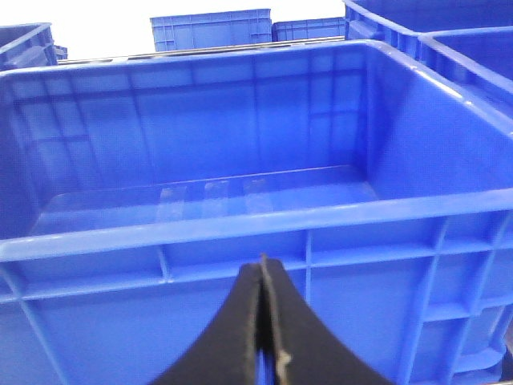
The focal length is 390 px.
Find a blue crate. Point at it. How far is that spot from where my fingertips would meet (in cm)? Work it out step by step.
Where the fingertips would meet: pixel (264, 291), depth ≈ 11.7 cm
Blue crate: pixel (236, 27), depth ≈ 141.5 cm
Ahead = object depth - fingertip depth = 141.5 - 11.7 = 129.8 cm
Right of the fingertips ≈ -6.7 cm
Down from the fingertips ≈ -58.6 cm
Total distance = √(ahead² + right² + down²) = √(129.8² + (-6.7)² + (-58.6)²) = 142.6 cm
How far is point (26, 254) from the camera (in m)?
0.171
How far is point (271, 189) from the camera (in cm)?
49.0
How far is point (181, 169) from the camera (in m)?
0.504
